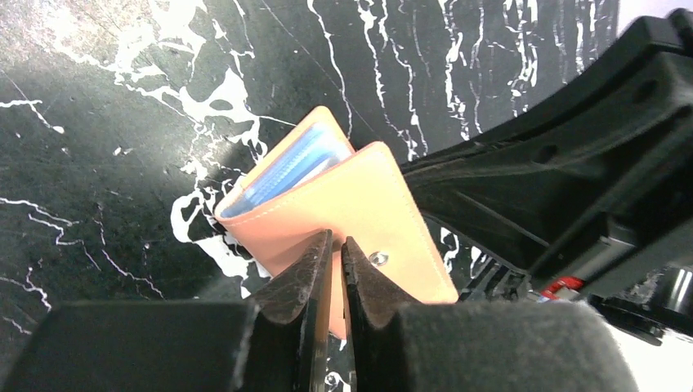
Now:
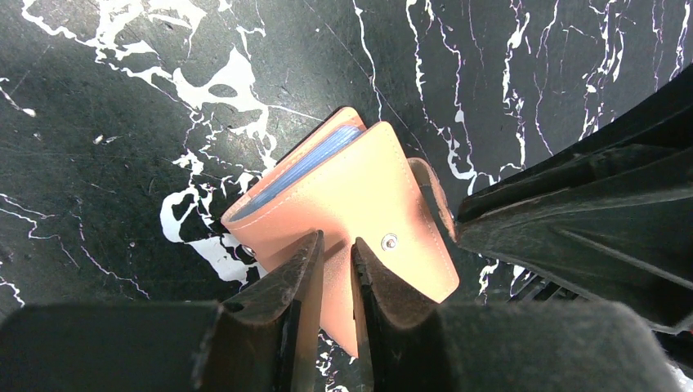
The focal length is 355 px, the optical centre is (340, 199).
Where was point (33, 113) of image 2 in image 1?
[61, 130]
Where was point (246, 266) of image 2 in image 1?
[246, 262]
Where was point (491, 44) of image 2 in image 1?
[434, 59]
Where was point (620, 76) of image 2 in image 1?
[537, 82]
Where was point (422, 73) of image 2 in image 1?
[381, 85]
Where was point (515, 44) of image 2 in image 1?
[453, 58]
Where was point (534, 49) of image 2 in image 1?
[468, 62]
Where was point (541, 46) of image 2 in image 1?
[473, 59]
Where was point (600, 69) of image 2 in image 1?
[520, 77]
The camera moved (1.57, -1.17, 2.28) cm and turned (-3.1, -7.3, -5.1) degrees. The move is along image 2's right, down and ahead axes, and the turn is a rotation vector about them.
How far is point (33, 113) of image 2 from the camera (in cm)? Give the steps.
In image 1: (61, 130)
Lens distortion: small
With the camera's turn undone = (61, 130) rotated by (3.1, 7.3, 5.1) degrees = (132, 96)
Parallax in x = 132 - 33 = 99 px
Pixels from centre = 132 - 340 = -208 px
Depth = (focal length * move right - pixels from centre * move ahead) / parallax = (355 * 1.57 - (-208) * 2.28) / 99 = (557.35 - (-474.24)) / 99 = 1031.59 / 99 = 10.4 cm
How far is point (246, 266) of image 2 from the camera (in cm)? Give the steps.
In image 1: (246, 262)
Lens distortion: small
With the camera's turn undone = (246, 262) rotated by (3.1, 7.3, 5.1) degrees = (289, 235)
Parallax in x = 289 - 246 = 43 px
Pixels from centre = 289 - 340 = -51 px
Depth = (focal length * move right - pixels from centre * move ahead) / parallax = (355 * 1.57 - (-51) * 2.28) / 43 = (557.35 - (-116.28)) / 43 = 673.63 / 43 = 15.7 cm
